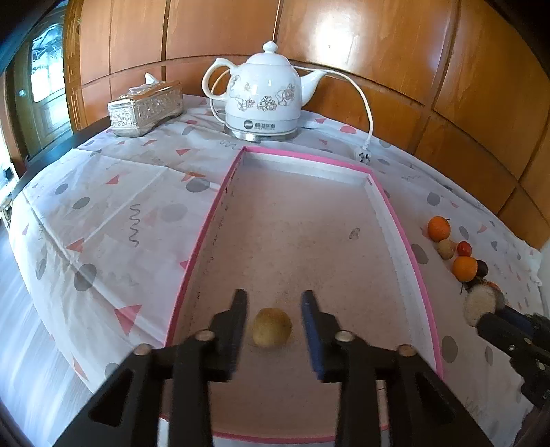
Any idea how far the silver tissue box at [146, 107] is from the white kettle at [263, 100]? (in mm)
Around 258 mm

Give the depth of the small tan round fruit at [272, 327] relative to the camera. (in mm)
Around 112 mm

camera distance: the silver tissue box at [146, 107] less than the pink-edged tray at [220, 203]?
Nope

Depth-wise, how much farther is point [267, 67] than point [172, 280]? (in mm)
Around 112 mm

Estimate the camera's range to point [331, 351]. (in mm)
Around 70 mm

